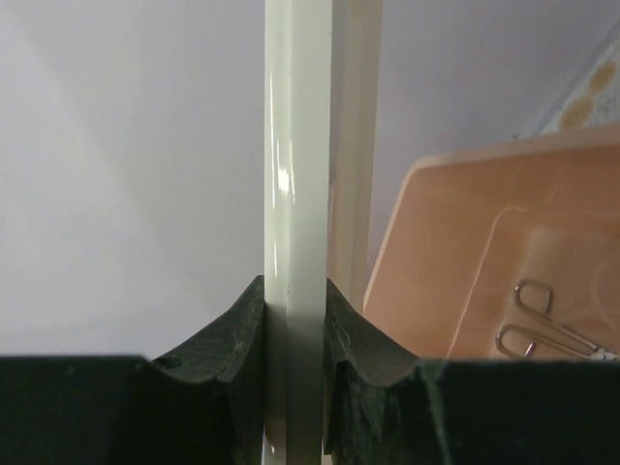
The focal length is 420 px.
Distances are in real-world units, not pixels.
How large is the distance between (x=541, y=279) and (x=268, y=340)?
0.381m

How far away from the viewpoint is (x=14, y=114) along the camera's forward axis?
0.525 meters

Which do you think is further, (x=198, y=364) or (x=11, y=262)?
(x=11, y=262)

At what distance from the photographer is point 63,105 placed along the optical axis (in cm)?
51.4

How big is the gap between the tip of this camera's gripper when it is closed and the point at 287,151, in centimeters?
6.3

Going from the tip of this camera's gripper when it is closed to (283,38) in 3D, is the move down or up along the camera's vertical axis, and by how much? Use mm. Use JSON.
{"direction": "up", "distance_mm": 65}

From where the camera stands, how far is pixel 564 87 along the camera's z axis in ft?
1.567

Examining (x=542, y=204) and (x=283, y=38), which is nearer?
(x=283, y=38)

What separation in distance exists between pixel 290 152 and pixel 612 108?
0.417 meters

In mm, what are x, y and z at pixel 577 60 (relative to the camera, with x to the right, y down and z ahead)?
(291, -187, 463)

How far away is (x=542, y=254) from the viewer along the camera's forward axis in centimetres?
41.0

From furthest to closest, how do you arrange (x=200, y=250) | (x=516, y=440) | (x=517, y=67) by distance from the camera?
1. (x=200, y=250)
2. (x=517, y=67)
3. (x=516, y=440)

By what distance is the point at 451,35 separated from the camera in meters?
0.453

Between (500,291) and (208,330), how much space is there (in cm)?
40.9

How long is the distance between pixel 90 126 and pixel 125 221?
0.150 metres

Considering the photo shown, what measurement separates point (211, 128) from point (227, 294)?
0.967 ft

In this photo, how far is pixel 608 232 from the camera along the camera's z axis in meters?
0.342

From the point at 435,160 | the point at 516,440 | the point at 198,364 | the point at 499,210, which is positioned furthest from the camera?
the point at 499,210

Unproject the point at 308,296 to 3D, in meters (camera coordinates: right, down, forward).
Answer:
(-0.001, 0.016, 0.104)

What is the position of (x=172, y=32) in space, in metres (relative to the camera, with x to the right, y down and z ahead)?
(-0.153, -0.222, 0.460)

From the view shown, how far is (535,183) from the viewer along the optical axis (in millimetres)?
312

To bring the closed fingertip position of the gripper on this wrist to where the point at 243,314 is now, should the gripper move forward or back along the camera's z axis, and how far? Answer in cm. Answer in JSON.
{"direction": "back", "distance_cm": 4.6}

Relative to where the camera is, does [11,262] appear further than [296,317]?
Yes

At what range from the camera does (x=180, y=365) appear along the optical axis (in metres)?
0.070

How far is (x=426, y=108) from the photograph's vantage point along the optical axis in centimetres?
50.3

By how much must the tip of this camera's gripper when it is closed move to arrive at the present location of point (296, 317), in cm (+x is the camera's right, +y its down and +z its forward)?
(0.2, 0.1, -4.5)

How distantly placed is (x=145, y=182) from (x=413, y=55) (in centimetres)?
38.2
